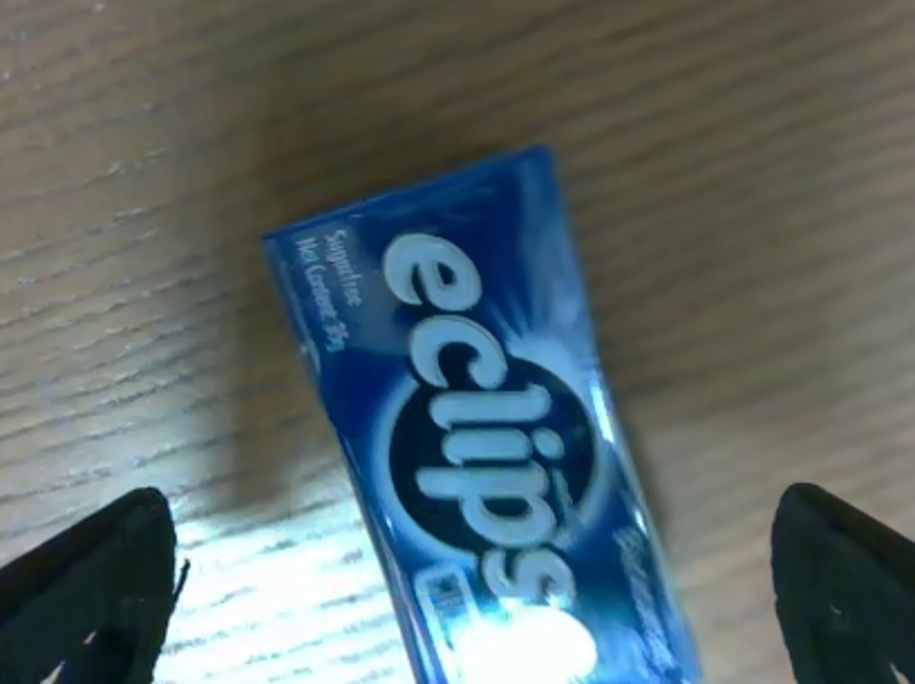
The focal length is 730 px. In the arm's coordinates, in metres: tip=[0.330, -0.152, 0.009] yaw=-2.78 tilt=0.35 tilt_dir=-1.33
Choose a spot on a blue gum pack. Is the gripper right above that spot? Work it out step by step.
Blue gum pack: pixel (470, 437)
Going straight down, the gripper lands at: (461, 544)
Error right in the image ≈ 0.001 m
Error up in the image ≈ 0.016 m
Image right, in the arm's axes = (cos(yaw), sin(yaw)) = (cos(-2.78), sin(-2.78)) = (-0.935, -0.354)
Image up, in the arm's axes = (-sin(yaw), cos(yaw)) = (0.354, -0.935)
Move = error right × image right + error up × image up = 0.001 × (-0.935, -0.354) + 0.016 × (0.354, -0.935) = (0.005, -0.015) m
Target = tip + move = (0.330, -0.152) + (0.005, -0.015) = (0.335, -0.167) m
Length of the move = √(0.005² + (-0.015)²) = 0.016 m
Lined up (within 0.02 m)? 0.016 < 0.02, so yes
